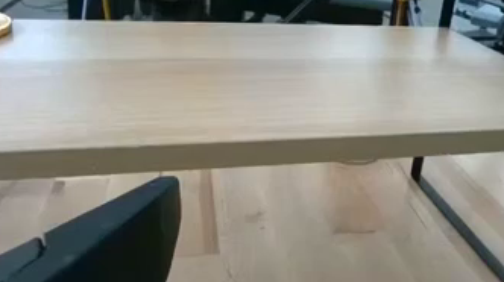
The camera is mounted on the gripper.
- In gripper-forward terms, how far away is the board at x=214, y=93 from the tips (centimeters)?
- 13.0 cm
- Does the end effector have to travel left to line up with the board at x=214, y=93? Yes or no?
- yes
